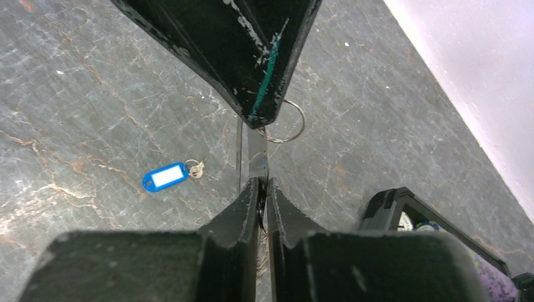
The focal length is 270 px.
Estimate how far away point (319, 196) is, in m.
0.35
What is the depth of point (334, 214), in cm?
35.0
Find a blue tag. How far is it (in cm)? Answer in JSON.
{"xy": [169, 175], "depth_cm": 29.2}
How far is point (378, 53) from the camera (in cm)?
46.6
